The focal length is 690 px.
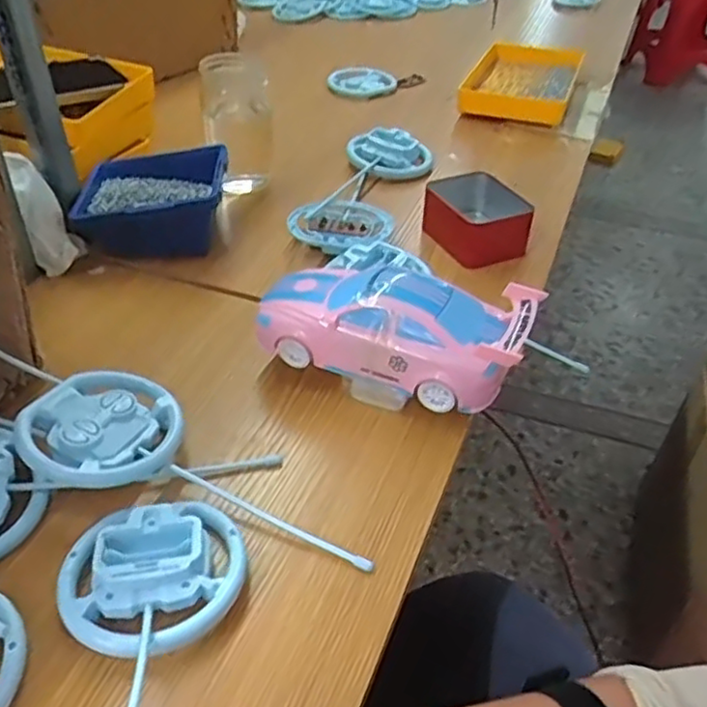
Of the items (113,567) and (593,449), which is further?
(593,449)

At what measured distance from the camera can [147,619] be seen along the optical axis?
371 millimetres

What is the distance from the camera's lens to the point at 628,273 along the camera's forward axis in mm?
1727

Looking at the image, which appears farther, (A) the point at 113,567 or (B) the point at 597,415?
(B) the point at 597,415

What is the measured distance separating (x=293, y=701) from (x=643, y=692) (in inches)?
6.91

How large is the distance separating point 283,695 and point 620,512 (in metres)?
1.08

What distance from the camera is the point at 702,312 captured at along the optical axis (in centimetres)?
166.2

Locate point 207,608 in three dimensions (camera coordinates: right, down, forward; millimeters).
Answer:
(-81, 142, 382)

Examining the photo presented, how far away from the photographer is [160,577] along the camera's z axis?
1.236 ft

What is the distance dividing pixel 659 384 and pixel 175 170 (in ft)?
3.92

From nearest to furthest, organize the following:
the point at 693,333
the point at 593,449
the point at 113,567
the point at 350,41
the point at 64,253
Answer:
the point at 113,567 → the point at 64,253 → the point at 350,41 → the point at 593,449 → the point at 693,333

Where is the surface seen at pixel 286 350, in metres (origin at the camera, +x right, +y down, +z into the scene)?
(-0.050, -0.003, 0.513)

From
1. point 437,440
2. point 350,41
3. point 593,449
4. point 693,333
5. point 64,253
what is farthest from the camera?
point 693,333

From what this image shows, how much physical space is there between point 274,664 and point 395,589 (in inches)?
3.16

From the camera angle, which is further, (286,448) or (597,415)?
(597,415)

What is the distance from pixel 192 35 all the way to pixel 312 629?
0.91 meters

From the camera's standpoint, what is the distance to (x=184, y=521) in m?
0.41

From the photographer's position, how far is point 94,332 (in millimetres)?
605

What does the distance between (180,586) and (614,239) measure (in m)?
1.68

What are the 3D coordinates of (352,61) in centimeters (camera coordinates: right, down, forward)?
(-0.3, -54.5, 127.9)

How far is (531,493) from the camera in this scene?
133.8 cm

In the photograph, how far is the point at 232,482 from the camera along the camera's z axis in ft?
1.54

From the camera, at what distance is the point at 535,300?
0.48m
